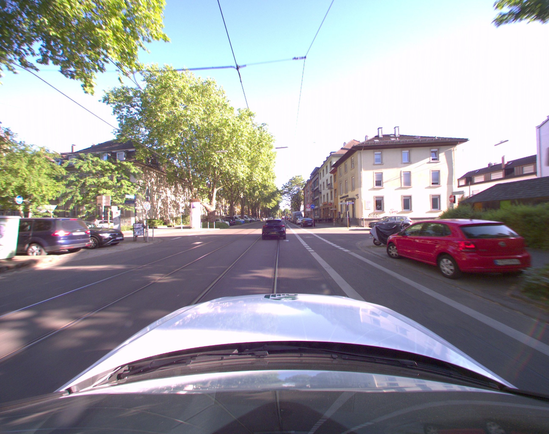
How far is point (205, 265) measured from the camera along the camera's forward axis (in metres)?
6.69

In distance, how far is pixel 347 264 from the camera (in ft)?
21.6

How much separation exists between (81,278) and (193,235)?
14.5 meters

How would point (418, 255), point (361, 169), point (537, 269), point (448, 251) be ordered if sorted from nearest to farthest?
point (537, 269) → point (448, 251) → point (418, 255) → point (361, 169)

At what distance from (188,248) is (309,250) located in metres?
6.19

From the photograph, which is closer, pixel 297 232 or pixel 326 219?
pixel 297 232

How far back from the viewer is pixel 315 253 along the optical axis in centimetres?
875

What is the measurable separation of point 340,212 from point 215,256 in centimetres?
2847

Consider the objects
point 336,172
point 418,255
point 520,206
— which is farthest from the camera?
point 336,172

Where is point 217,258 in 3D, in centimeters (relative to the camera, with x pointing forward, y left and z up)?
(806, 240, -163)

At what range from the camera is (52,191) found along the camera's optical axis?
16787 mm

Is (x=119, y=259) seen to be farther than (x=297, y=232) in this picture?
No

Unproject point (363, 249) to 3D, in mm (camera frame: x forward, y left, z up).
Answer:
(9972, -4142, -1601)

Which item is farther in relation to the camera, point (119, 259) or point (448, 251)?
point (119, 259)

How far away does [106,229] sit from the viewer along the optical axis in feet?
40.8

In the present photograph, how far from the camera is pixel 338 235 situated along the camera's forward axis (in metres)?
17.1

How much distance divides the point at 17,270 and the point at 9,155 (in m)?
15.5

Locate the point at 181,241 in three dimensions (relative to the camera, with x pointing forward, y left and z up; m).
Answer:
(15.04, 7.11, -1.84)

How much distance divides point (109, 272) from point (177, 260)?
6.59ft

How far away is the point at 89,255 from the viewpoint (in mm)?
9472

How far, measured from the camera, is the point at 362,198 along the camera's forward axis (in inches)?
997

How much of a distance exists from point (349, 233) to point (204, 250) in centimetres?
1316

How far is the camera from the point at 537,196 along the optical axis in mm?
8554
